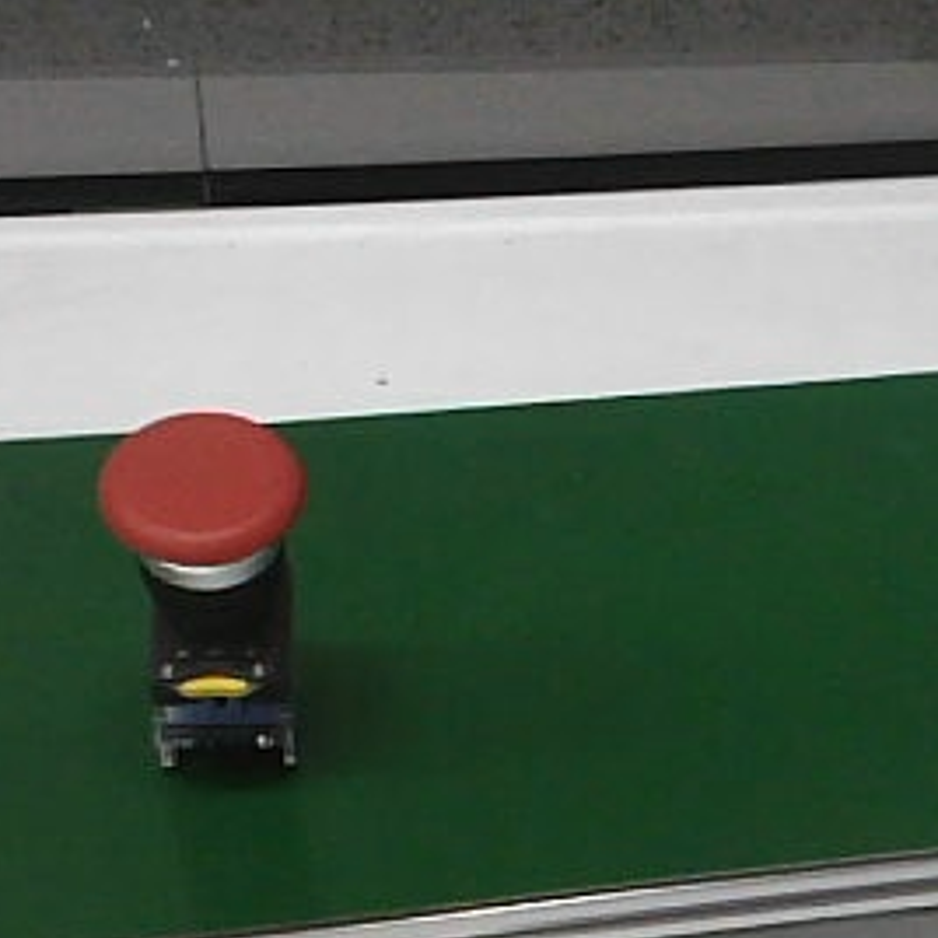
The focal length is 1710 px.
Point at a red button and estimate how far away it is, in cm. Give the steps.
Position in the image: (201, 491)
Edge pixels: (99, 490), (302, 490)
Apparent size = 302 - 99 = 203 px
Actual size ≈ 3.7 cm
Distance from the camera = focal length * actual size / apparent size = 1710 * 3.7 / 203 = 31.2 cm
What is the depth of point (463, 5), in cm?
54.6
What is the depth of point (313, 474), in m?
0.43
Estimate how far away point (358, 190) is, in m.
0.61
